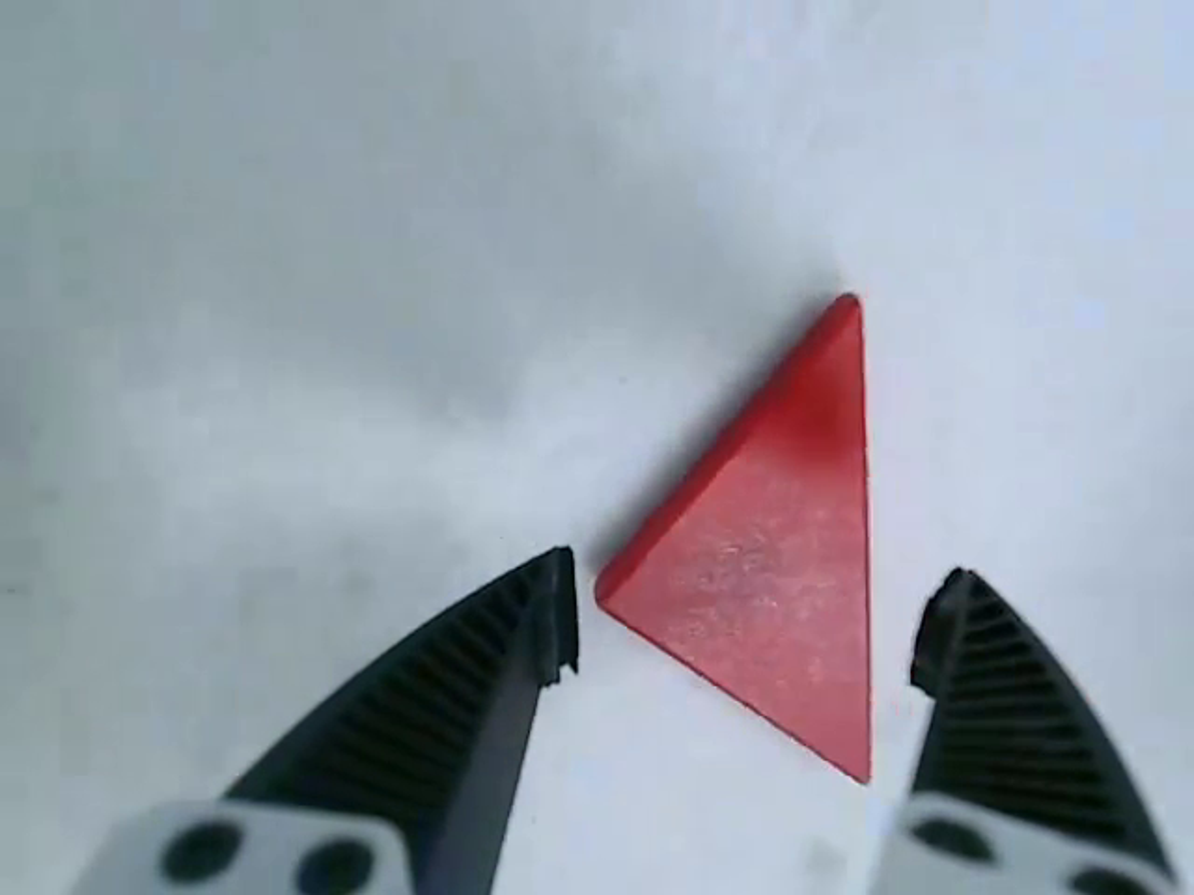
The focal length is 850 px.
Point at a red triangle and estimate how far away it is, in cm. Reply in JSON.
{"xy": [743, 578], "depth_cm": 17.7}
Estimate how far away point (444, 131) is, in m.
0.125
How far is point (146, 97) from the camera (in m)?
0.120
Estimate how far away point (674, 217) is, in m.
0.145
